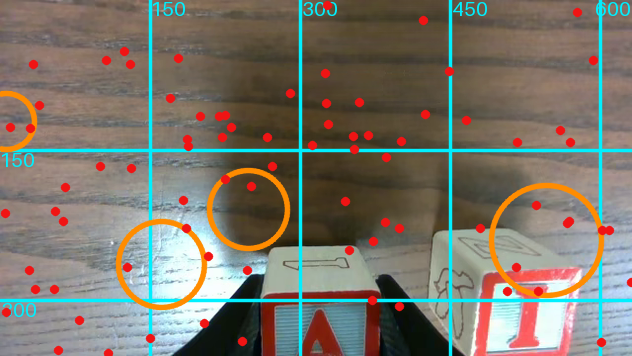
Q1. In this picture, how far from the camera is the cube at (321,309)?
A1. The depth is 0.080 meters.

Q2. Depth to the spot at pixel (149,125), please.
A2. The spot at pixel (149,125) sits about 0.098 meters away.

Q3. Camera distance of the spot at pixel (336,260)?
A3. Approximately 0.097 meters.

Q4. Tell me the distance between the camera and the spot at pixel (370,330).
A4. Roughly 0.082 meters from the viewpoint.

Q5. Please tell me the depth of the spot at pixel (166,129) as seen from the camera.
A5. 0.098 meters, roughly.

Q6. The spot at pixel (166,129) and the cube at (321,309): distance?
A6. 0.070 meters

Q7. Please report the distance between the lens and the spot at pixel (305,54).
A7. 0.098 meters.

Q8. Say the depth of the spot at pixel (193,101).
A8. 0.097 meters, roughly.

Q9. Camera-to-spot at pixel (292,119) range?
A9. Somewhere near 0.102 meters.

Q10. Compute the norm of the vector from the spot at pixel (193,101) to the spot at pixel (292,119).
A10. Somewhere around 0.031 meters.

